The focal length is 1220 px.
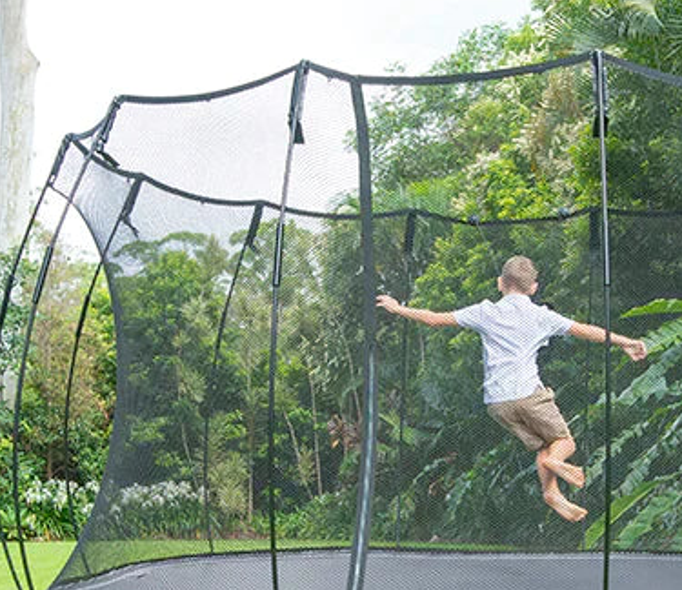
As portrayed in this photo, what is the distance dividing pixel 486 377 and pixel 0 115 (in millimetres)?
10629

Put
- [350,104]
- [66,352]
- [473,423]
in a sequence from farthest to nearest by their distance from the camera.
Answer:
[66,352] → [473,423] → [350,104]

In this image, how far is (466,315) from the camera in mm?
3695

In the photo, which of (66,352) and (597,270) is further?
(66,352)

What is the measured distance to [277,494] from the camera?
12.5ft

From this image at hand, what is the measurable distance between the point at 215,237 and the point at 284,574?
1031mm

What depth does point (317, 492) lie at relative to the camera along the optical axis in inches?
145

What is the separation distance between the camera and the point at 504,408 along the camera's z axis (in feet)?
12.0

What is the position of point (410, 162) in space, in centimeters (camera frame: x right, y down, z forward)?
(20, -37, 347)

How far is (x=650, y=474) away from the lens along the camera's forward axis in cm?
354

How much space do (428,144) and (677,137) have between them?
2.75ft

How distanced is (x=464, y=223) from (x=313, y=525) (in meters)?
1.05

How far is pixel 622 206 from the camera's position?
4.18 meters

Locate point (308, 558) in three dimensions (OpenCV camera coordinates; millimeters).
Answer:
(-105, 834, 3842)

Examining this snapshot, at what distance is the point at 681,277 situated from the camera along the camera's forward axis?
146 inches

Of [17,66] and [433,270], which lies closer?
[433,270]

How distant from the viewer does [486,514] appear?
145 inches

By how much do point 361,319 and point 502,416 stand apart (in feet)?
1.76

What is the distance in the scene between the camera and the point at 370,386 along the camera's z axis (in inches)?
123

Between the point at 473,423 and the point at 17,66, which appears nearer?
the point at 473,423

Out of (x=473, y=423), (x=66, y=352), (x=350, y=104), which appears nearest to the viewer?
(x=350, y=104)

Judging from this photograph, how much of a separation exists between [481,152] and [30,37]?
425 inches

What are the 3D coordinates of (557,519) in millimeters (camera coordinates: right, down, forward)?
(675, 701, 3732)
